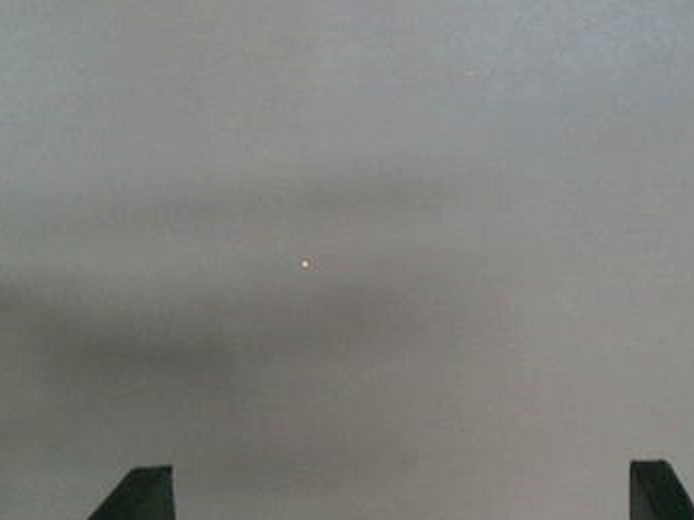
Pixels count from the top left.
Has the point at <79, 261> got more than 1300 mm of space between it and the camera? No.
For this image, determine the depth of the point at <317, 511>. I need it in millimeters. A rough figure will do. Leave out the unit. 666
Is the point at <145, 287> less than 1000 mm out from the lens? Yes.
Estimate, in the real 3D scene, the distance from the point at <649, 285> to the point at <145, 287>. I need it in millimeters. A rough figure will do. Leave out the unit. 398
